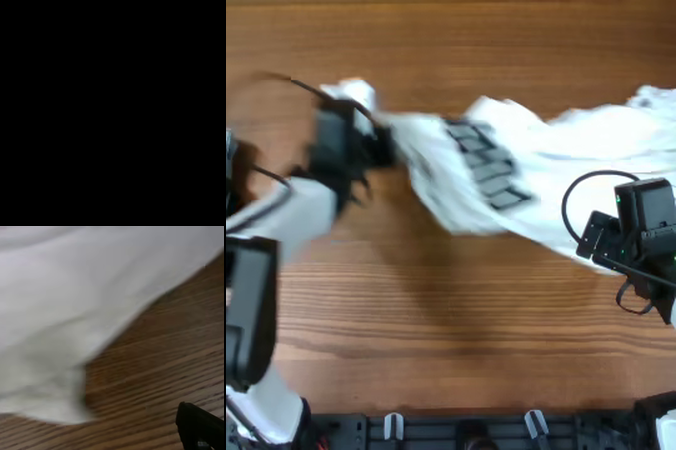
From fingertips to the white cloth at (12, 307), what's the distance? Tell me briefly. I'd put it at 0.125 meters.
